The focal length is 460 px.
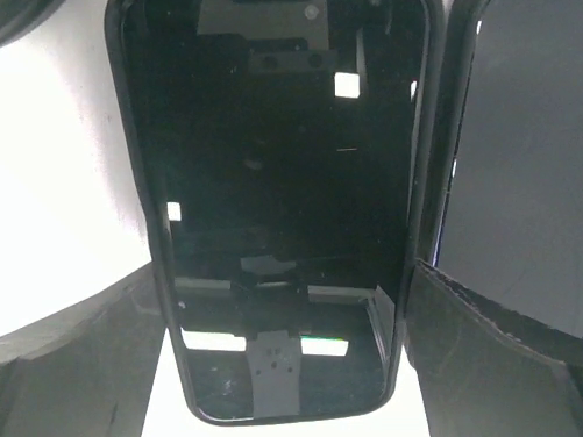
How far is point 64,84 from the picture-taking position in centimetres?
11.5

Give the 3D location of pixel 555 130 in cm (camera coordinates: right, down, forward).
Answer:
(7.5, -2.5, 12.7)

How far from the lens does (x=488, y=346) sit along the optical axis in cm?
8.1

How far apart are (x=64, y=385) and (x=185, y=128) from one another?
0.206 ft

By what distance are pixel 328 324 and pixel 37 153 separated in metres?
0.099

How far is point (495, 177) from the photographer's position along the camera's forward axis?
0.135m

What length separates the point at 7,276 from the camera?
0.148m

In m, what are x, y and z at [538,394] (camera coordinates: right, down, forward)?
(0.035, 0.025, 0.065)

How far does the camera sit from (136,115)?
4.32 inches

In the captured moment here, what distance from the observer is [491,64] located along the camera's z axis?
0.114 metres

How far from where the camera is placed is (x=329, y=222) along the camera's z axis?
12.7 centimetres

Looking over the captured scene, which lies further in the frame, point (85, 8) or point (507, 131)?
point (507, 131)

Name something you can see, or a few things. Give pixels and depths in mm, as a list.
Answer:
- phone [276, 159]: 117 mm

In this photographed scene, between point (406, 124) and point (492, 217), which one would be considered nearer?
point (406, 124)

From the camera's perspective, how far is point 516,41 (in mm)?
112

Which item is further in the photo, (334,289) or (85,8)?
(334,289)

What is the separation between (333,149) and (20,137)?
8.5 cm

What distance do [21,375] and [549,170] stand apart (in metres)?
0.141
